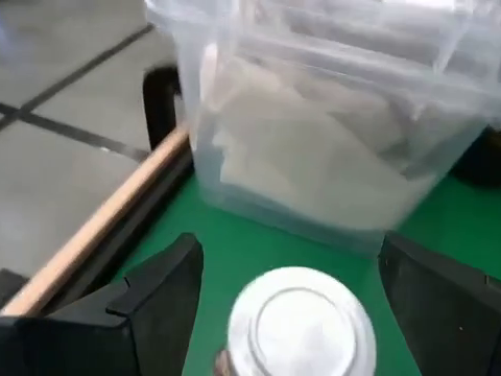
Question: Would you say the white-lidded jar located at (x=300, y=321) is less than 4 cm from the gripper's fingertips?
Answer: yes

